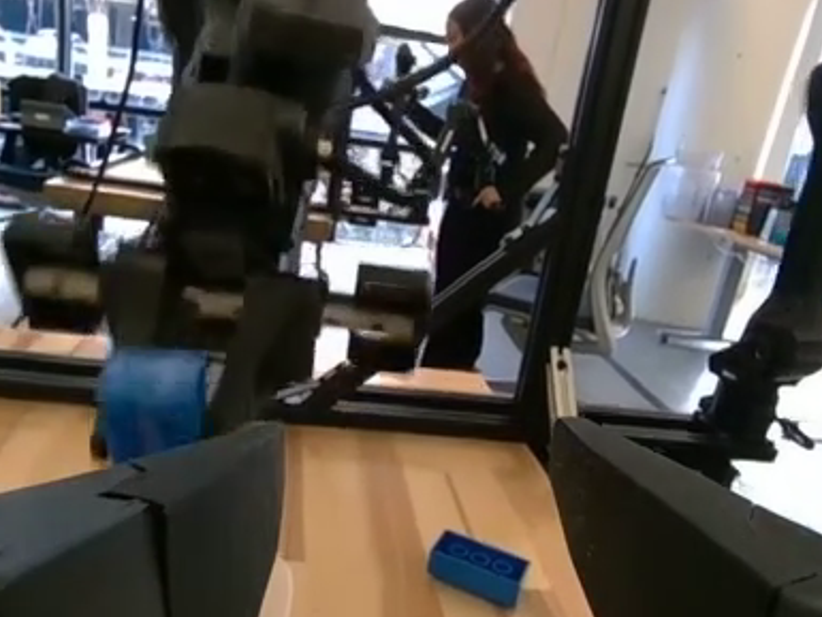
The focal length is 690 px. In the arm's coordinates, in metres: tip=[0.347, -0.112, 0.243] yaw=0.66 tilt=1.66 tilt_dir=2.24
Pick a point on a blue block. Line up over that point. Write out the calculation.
Blue block: pixel (470, 566)
Going straight down, the gripper lands: below the image
Error right in the image ≈ 0.108 m
Error up in the image ≈ 0.320 m
Image right, in the arm's axes = (cos(yaw), sin(yaw)) = (cos(0.66), sin(0.66)) = (0.790, 0.613)
Image up, in the arm's axes = (-sin(yaw), cos(yaw)) = (-0.613, 0.790)
Move = error right * image right + error up * image up = 0.108 * (0.790, 0.613) + 0.320 * (-0.613, 0.790) = (-0.111, 0.319) m
Goal = tip + move = (0.347, -0.112) + (-0.111, 0.319) = (0.236, 0.207) m
Distance to move = sqrt((-0.111)^2 + 0.319^2) = 0.338 m
Lined up before the move (within 0.02 m)? 0.338 >= 0.02, so no
